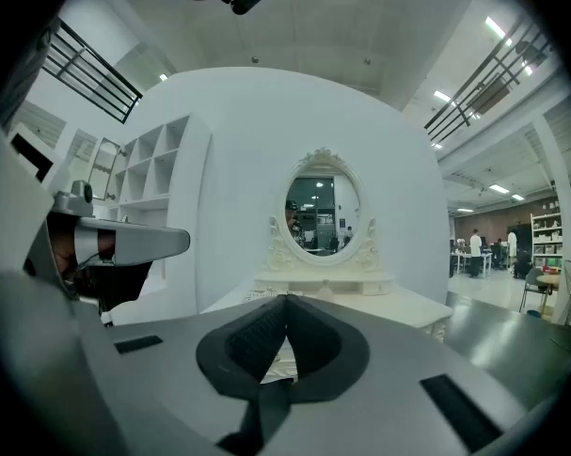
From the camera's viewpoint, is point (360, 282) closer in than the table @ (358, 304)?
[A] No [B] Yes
[A] No
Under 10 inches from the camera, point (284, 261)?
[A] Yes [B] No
[B] No
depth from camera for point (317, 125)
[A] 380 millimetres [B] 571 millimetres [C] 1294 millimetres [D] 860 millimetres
[D] 860 millimetres
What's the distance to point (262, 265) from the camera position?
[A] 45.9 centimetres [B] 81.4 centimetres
[B] 81.4 centimetres
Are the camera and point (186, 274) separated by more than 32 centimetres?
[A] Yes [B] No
[A] Yes
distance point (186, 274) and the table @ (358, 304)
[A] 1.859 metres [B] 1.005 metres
[B] 1.005 metres
